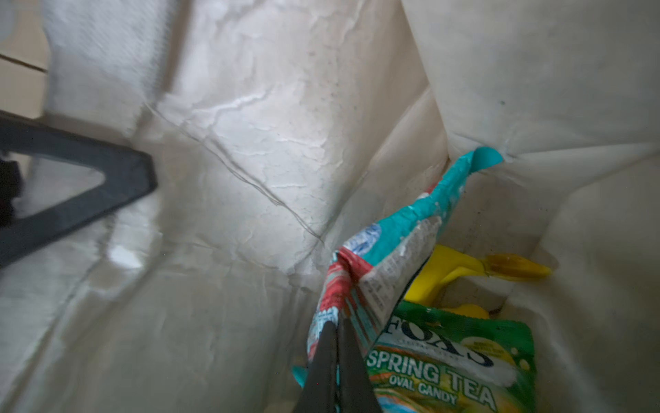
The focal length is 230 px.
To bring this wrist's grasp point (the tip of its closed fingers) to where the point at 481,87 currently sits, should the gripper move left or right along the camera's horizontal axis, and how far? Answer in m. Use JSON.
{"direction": "right", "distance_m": 0.058}

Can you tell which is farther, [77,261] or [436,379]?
[436,379]

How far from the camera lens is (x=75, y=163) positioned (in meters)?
0.085

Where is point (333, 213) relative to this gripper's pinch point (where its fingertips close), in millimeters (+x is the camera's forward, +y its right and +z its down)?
(66, -2, -42)

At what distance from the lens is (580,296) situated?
154mm

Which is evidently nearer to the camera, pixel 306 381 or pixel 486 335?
pixel 306 381

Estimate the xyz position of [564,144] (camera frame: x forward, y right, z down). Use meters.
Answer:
(0.100, 0.098, -0.023)

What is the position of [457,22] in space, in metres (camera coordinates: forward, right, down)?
(0.074, 0.038, -0.054)

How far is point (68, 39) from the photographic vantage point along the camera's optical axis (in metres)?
0.074

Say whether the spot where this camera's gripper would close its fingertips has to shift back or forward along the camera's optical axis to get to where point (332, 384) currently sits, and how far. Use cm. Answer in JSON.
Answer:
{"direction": "back", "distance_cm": 3.2}

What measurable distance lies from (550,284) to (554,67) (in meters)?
0.171

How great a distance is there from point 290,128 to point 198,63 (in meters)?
0.040

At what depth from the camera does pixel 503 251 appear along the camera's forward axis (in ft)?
0.707

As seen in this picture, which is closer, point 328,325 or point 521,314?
point 328,325

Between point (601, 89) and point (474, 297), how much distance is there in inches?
7.46

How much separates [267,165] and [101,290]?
8.3cm

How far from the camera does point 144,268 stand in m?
0.102

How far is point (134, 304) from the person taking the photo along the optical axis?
0.104 metres

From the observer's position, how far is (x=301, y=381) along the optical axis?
161 millimetres

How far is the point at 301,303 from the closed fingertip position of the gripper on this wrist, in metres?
0.091

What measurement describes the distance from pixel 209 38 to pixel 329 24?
42 mm

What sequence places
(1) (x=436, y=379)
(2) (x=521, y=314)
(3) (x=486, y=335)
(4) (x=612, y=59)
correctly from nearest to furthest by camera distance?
1. (4) (x=612, y=59)
2. (1) (x=436, y=379)
3. (3) (x=486, y=335)
4. (2) (x=521, y=314)

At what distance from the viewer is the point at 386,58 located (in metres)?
0.105

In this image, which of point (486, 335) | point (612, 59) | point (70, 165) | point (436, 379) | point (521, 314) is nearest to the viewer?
point (612, 59)

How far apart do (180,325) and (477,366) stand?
0.562 ft

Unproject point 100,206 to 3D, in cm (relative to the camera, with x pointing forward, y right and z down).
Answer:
(8.9, -9.2, 0.2)

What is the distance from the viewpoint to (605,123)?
0.079 meters
